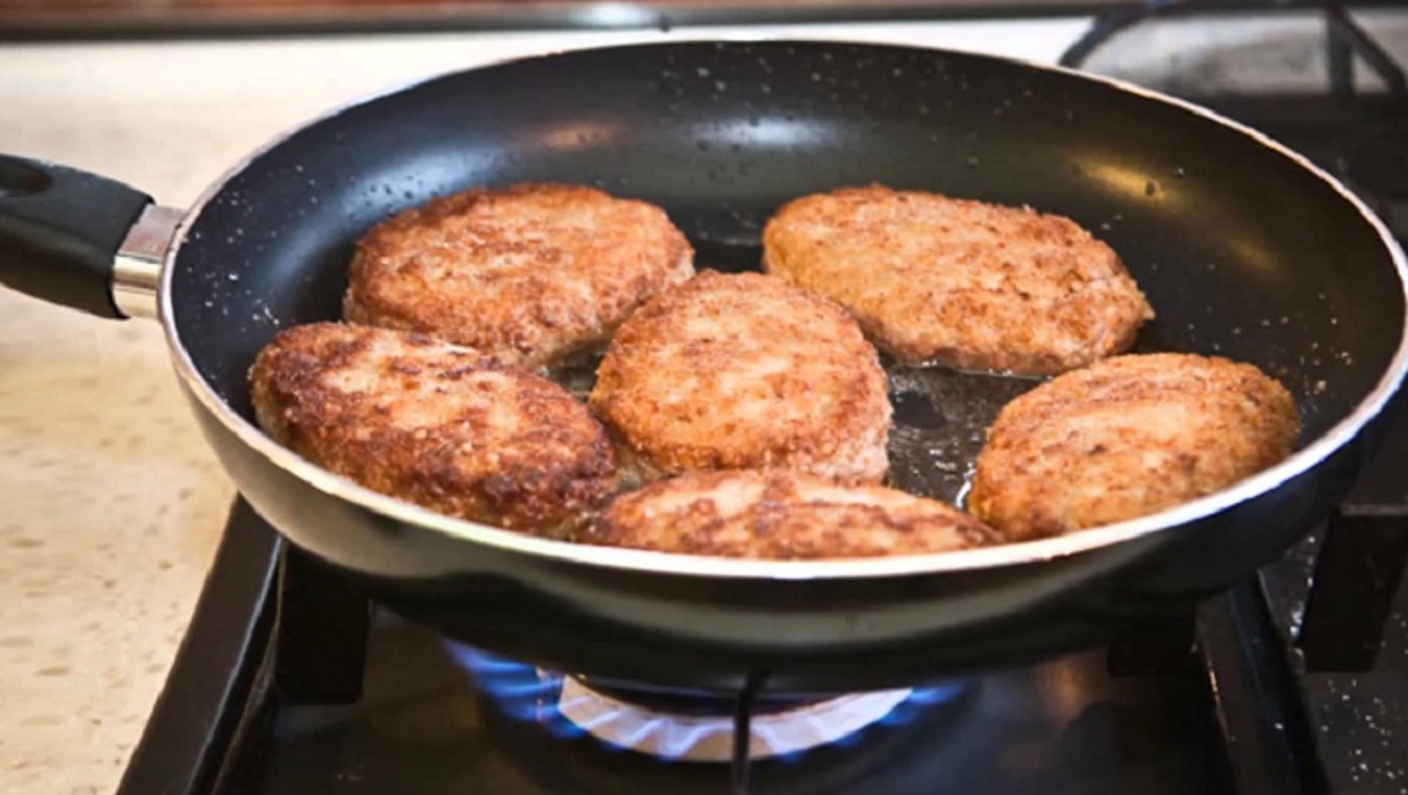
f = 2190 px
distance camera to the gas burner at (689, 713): 48.6 cm.
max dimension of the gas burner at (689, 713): 10.7 cm.
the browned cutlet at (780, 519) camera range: 44.2 cm.
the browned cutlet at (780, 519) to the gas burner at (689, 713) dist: 6.6 cm.
